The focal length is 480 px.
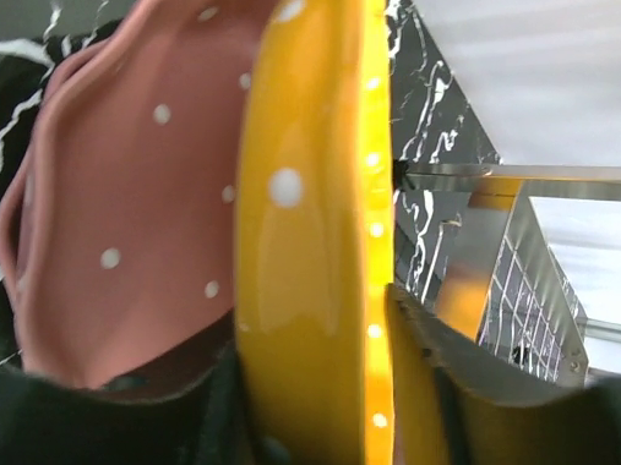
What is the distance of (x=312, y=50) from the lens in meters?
0.09

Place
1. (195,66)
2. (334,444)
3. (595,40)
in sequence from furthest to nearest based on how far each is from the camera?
(595,40)
(195,66)
(334,444)

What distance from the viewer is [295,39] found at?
9.4 cm

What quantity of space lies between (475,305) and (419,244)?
101 mm

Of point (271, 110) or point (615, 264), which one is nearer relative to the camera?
point (271, 110)

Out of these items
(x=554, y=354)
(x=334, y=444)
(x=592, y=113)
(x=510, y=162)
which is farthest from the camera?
(x=554, y=354)

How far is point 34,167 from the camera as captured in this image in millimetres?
114

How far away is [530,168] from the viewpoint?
0.901 ft

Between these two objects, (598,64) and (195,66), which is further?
(598,64)

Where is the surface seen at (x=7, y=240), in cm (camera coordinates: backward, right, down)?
(-13.6, -8.3, 0.2)

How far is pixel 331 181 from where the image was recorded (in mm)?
87

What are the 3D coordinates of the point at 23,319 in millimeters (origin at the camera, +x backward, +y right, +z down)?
(-113, -66, 20)

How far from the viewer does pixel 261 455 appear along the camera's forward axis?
0.10 metres

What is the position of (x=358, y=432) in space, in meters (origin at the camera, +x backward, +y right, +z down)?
(-0.088, 0.009, 0.037)

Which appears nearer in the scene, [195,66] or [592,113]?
[195,66]

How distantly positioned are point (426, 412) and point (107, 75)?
0.369ft

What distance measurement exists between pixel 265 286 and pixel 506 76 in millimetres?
342

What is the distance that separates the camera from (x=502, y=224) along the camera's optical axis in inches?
11.26

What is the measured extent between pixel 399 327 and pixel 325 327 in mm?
36

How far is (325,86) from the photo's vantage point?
0.290 feet

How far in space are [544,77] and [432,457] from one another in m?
0.34

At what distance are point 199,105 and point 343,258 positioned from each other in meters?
0.10

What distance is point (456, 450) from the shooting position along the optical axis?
0.213 ft
